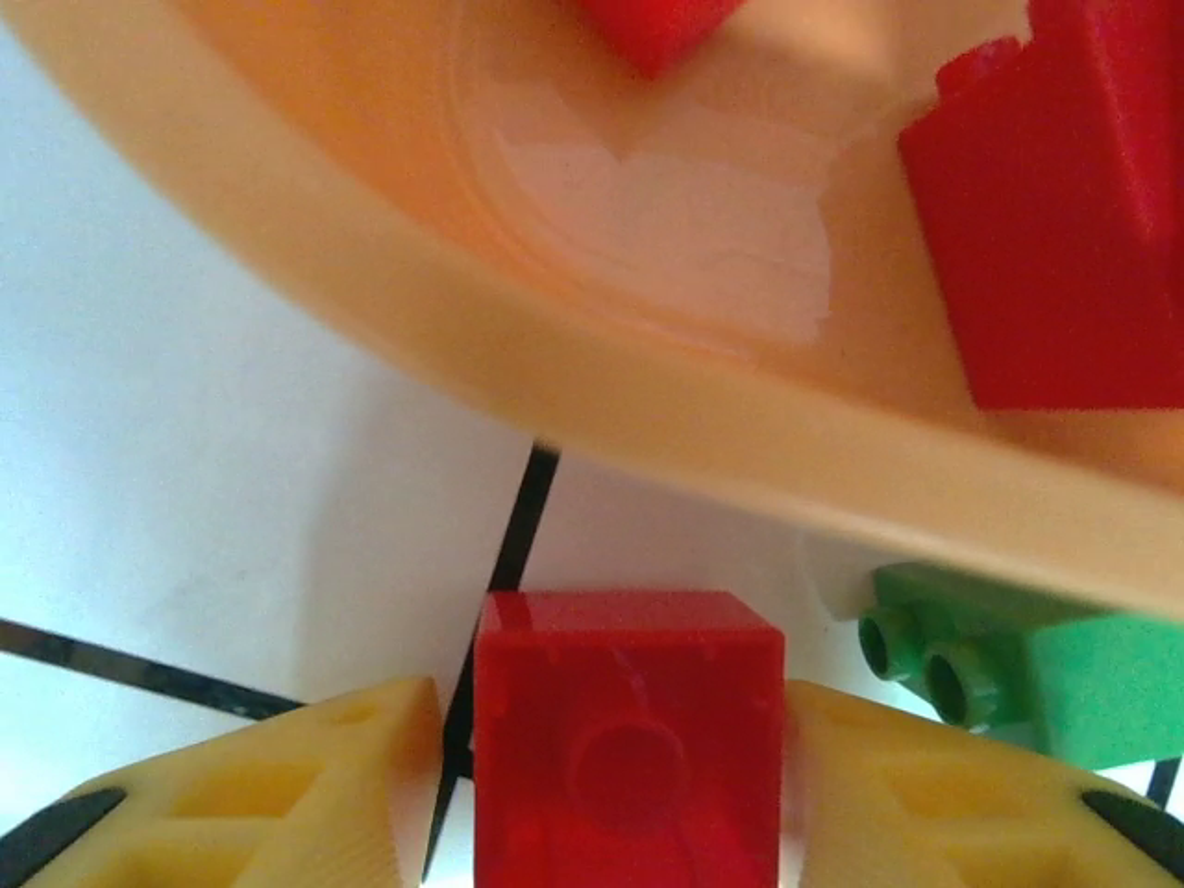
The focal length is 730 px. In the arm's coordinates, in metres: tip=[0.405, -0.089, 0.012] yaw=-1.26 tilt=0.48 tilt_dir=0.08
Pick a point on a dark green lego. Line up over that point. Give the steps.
Dark green lego: at (1075, 683)
Where the gripper would land: (599, 714)
Offset right in the image ≈ 0.048 m
Offset up in the image ≈ 0.010 m
Image right, in the arm's axes = (cos(yaw), sin(yaw)) = (cos(-1.26), sin(-1.26)) = (0.306, -0.952)
Image up, in the arm's axes = (-sin(yaw), cos(yaw)) = (0.952, 0.306)
Move = offset right × image right + offset up × image up = 0.048 × (0.306, -0.952) + 0.010 × (0.952, 0.306) = (0.024, -0.043) m
Target = tip + move = (0.405, -0.089) + (0.024, -0.043) = (0.429, -0.132) m
Length of the move = √(0.024² + (-0.043)²) = 0.049 m
Lined up already (within 0.02 m)? 0.049 ≥ 0.02, so no
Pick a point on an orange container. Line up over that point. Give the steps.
Orange container: at (672, 276)
Where the gripper would land: (599, 714)
Offset right in the image ≈ 0.010 m
Offset up in the image ≈ 0.057 m
Image right, in the arm's axes = (cos(yaw), sin(yaw)) = (cos(-1.26), sin(-1.26)) = (0.306, -0.952)
Image up, in the arm's axes = (-sin(yaw), cos(yaw)) = (0.952, 0.306)
Move = offset right × image right + offset up × image up = 0.010 × (0.306, -0.952) + 0.057 × (0.952, 0.306) = (0.057, 0.008) m
Target = tip + move = (0.405, -0.089) + (0.057, 0.008) = (0.462, -0.081) m
Length of the move = √(0.057² + 0.008²) = 0.058 m
Lined up already (within 0.02 m)? 0.058 ≥ 0.02, so no
